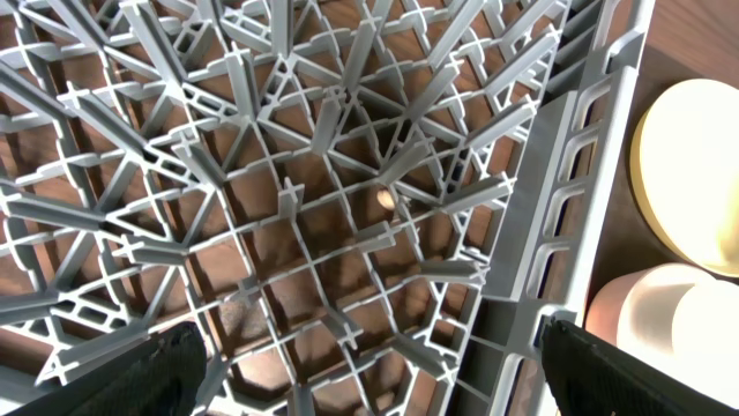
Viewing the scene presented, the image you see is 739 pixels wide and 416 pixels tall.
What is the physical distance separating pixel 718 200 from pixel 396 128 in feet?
1.043

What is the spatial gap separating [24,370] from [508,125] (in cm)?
33.9

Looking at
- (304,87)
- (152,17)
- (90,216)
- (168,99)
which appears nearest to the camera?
(152,17)

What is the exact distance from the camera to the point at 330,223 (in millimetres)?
280

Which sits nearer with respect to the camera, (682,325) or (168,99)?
(682,325)

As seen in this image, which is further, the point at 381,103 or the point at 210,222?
the point at 381,103

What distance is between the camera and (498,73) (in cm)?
29.2

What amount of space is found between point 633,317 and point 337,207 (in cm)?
21.3

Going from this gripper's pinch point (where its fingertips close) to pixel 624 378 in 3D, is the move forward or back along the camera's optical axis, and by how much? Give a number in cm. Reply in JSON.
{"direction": "back", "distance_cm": 2.8}

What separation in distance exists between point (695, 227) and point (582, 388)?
36.4 cm

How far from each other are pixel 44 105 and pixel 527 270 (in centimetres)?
31.9

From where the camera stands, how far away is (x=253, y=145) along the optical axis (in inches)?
10.74

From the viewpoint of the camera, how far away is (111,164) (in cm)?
25.1

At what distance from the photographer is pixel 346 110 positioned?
0.282 m

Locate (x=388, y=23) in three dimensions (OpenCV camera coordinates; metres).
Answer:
(0.013, -0.150, 0.302)

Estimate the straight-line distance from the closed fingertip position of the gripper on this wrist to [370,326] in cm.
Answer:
18.7

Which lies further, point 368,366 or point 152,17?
point 368,366

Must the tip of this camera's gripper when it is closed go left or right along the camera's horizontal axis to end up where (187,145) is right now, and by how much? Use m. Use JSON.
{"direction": "left", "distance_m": 0.086}

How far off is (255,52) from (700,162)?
1.320ft

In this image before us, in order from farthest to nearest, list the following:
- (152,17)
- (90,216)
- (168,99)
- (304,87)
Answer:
1. (304,87)
2. (168,99)
3. (90,216)
4. (152,17)

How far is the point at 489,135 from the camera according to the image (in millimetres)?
271

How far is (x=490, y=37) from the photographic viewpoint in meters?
0.332

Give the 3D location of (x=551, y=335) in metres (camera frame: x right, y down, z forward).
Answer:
(0.045, 0.031, 0.093)

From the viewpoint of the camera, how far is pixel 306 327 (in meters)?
0.257

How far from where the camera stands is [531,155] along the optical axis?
29.7cm

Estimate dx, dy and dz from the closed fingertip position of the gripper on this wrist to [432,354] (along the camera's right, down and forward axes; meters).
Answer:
(0.035, 0.049, 0.119)

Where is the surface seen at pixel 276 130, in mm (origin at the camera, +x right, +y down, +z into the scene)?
(-69, -57, 269)
